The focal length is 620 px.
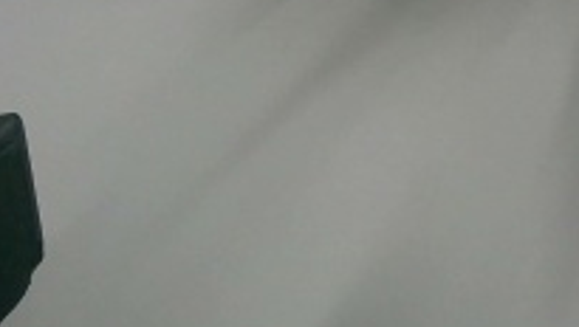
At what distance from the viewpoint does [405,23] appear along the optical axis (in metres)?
0.272

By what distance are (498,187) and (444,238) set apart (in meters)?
0.033

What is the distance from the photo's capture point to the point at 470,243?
0.202 metres

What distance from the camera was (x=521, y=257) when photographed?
201mm

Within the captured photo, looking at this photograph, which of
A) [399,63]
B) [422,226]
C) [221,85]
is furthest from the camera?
[399,63]

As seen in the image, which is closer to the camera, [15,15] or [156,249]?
[156,249]

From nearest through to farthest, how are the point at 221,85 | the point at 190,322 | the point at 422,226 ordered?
1. the point at 190,322
2. the point at 422,226
3. the point at 221,85

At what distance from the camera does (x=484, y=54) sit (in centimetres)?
26.6

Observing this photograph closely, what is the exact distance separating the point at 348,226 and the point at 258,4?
4.60 inches

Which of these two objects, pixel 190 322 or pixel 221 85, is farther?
pixel 221 85

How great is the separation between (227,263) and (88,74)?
0.305 ft

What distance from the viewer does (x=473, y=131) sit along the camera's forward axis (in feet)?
0.773

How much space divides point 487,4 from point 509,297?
0.157 meters

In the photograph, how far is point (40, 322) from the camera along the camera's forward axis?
0.165 meters

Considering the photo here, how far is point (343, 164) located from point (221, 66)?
0.064 m

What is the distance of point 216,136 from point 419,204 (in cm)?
7.4

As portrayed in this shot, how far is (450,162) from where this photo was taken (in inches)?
8.80

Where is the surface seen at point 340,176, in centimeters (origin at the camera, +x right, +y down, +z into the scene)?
(1.8, 0.4, 21.3)

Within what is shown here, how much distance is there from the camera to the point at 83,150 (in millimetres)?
203

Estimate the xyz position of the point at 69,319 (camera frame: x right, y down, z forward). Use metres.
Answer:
(-0.060, 0.043, 0.167)

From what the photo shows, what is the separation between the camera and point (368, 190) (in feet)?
0.689

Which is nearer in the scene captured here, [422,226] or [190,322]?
[190,322]

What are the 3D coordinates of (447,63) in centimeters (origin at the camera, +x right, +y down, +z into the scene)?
(6.7, -4.3, 25.9)
